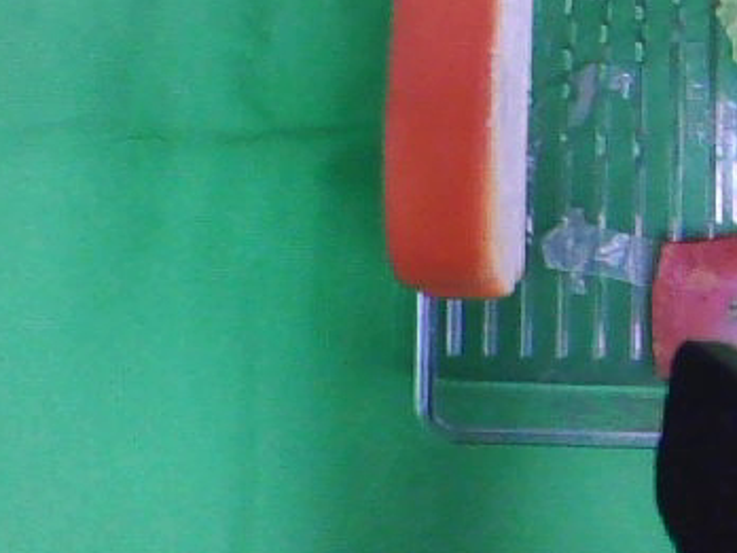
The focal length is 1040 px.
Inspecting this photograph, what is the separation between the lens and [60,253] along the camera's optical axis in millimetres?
317

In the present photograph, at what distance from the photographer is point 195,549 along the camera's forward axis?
328mm

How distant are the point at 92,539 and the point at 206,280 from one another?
0.280ft

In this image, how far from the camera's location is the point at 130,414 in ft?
1.06

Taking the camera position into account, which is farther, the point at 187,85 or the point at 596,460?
the point at 596,460

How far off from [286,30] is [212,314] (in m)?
0.09

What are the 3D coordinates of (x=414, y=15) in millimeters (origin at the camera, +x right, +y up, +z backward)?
(9, 49, -196)

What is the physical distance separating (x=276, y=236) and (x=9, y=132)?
8.9cm

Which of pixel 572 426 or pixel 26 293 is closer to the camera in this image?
pixel 26 293

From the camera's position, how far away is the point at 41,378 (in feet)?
1.04

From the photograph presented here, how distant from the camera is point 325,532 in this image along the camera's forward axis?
332 mm

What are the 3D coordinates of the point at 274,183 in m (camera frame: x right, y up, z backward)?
(-0.029, 0.029, -0.323)

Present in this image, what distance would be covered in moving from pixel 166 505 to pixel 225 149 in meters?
0.11

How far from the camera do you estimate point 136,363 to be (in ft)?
1.05

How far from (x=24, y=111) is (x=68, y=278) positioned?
54 mm

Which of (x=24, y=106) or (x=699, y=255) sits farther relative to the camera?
(x=699, y=255)

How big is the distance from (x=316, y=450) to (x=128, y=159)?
10.6 cm

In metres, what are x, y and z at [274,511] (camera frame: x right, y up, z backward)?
(-0.029, -0.071, -0.330)

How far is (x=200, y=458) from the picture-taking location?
1.070ft

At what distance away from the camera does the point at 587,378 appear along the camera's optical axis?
13.26 inches

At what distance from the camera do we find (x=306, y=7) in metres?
0.32
